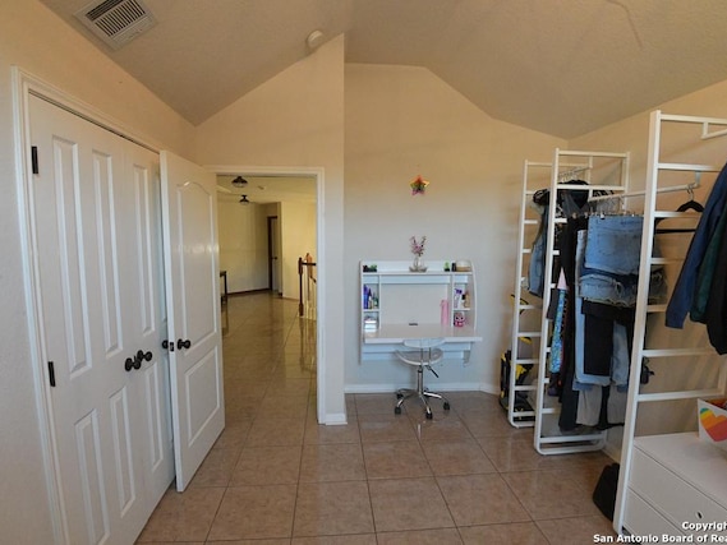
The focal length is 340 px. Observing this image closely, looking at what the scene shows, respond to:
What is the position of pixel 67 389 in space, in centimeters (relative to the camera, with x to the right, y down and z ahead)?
(-115, 46, 131)

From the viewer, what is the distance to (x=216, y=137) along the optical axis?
2617 millimetres

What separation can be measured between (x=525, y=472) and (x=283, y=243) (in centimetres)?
720

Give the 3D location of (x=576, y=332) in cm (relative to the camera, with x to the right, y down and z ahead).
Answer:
(136, 38, 221)

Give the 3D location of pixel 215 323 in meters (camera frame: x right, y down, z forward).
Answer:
(-1.16, 0.40, 2.65)

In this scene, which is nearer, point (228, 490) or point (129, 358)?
point (129, 358)

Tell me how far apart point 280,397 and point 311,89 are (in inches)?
111

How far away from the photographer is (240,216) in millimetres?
9092

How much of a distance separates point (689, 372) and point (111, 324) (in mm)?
3166

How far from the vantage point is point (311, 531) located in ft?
6.07

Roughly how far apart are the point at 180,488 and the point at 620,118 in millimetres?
3855

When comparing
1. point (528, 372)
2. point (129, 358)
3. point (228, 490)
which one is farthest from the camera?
point (528, 372)

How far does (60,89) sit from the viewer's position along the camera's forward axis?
50.5 inches

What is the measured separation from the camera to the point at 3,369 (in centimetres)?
107

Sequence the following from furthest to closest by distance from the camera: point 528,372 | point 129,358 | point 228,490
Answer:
point 528,372 → point 228,490 → point 129,358

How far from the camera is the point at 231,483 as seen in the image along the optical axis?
86.8 inches

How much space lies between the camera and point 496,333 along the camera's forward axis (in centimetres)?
348

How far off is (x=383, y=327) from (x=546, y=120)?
7.61 ft

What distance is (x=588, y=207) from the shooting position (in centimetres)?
254

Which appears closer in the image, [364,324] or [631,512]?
[631,512]

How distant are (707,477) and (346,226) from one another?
2804mm

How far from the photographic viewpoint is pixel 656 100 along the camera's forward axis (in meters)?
2.16

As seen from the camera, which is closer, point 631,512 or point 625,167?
point 631,512
